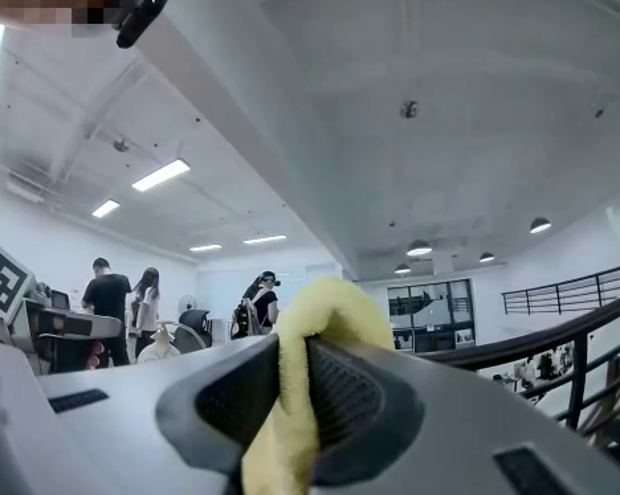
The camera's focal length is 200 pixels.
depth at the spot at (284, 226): 570.0 cm
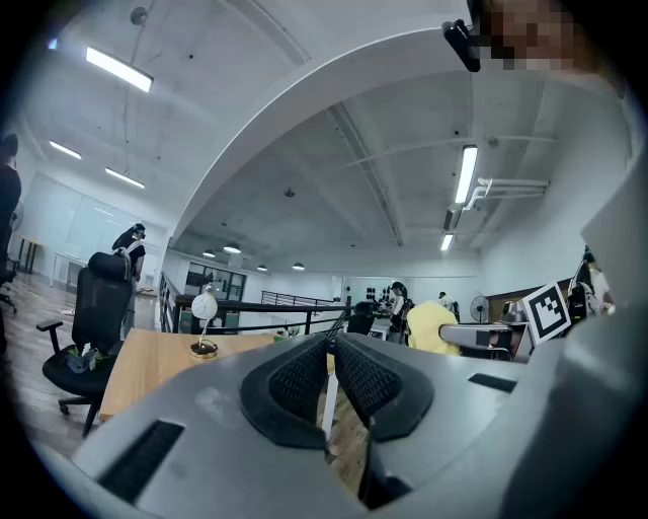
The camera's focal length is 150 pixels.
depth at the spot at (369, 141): 191.8 cm
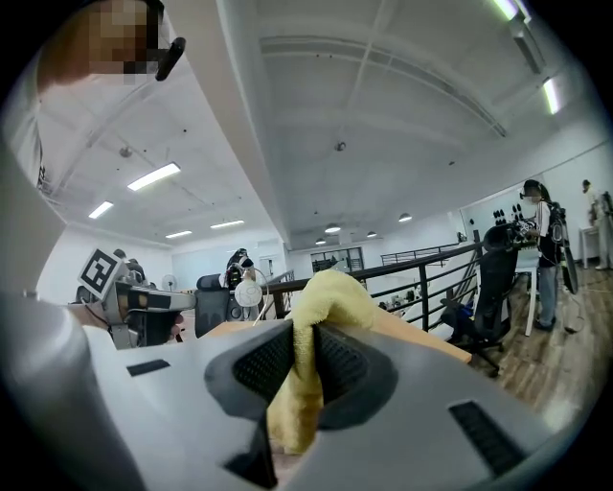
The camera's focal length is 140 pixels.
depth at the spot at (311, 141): 252.9 cm
